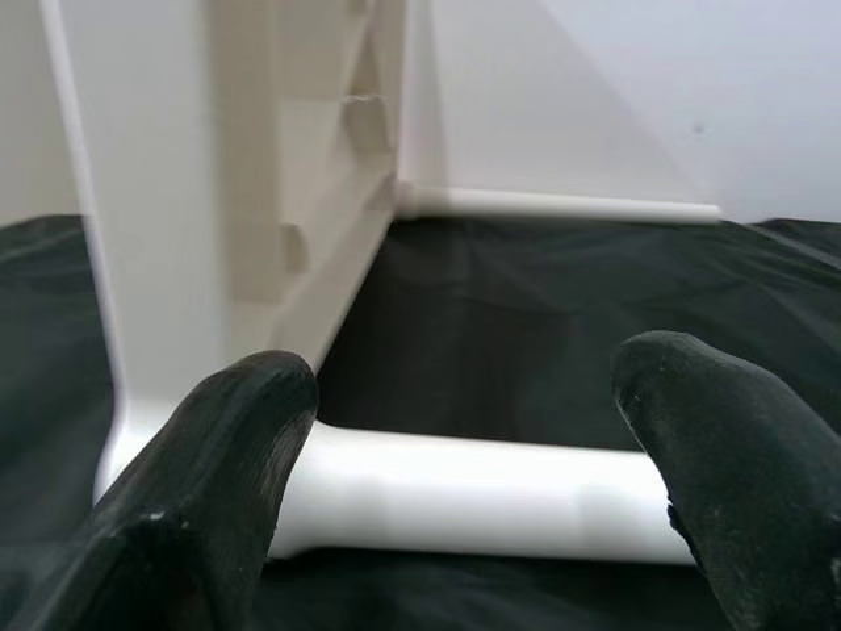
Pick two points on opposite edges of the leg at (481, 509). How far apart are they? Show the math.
Real size ≈ 3.5 cm
Edge pixels: (481, 552), (483, 440)
Size in pixels = √((483 - 481)² + (552 - 440)²) = 112 px
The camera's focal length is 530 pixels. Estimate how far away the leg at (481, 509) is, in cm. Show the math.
Distance from the camera = focal length · real size / size in pixels = 530 · 3.5 / 112 = 16.6 cm
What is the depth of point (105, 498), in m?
0.06
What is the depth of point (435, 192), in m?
0.68
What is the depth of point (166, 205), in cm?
15.8
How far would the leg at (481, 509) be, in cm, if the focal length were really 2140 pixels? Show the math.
Distance from the camera = focal length · real size / size in pixels = 2140 · 3.5 / 112 = 66.9 cm
